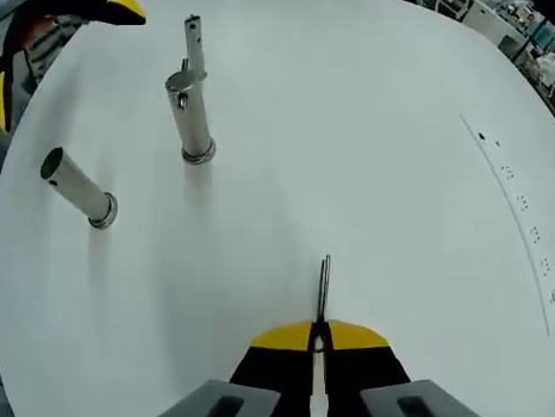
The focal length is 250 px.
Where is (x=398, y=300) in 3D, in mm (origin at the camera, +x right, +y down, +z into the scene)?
(78, 61, 144)

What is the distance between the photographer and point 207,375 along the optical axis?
0.388ft

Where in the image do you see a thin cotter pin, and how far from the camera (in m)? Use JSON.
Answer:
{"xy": [322, 282], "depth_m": 0.144}

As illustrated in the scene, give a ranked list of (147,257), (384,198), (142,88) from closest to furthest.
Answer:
1. (147,257)
2. (384,198)
3. (142,88)

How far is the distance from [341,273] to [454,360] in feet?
0.379

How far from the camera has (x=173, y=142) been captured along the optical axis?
179 mm

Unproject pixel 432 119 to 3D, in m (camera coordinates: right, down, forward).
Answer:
(0.163, -0.097, 0.220)

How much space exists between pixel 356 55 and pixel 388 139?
137 millimetres

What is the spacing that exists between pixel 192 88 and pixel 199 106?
1.4cm

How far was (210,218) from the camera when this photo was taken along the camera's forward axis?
15.7 centimetres

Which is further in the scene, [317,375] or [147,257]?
[147,257]

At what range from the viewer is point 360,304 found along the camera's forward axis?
142mm

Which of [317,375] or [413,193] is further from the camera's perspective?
[413,193]

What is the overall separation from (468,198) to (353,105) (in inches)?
5.49

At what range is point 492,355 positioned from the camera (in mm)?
124

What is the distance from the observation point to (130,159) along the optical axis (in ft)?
0.559

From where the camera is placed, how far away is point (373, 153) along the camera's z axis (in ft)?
0.625

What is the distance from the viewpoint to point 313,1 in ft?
1.065
